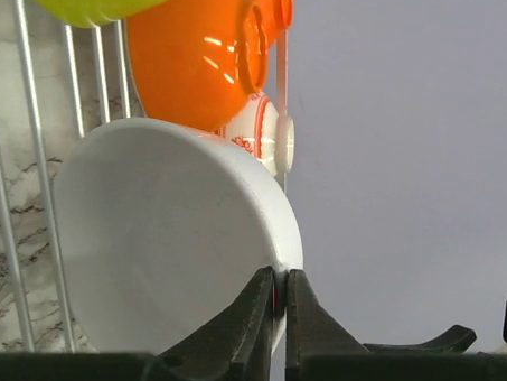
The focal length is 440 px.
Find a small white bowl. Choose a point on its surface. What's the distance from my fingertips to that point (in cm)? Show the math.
Where the fingertips would meet: at (280, 278), depth ≈ 14.9 cm
Small white bowl: at (170, 216), depth ≈ 17.1 cm
Forward = object depth − fingertip depth = 17.1 − 14.9 = 2.2 cm
Right of the fingertips ≈ -4.4 cm
Down from the fingertips ≈ -2.1 cm
Total distance = √(forward² + right² + down²) = √(2.2² + (-4.4)² + (-2.1)²) = 5.3 cm
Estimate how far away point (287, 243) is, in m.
0.15
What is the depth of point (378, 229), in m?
0.75
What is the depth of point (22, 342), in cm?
22.0
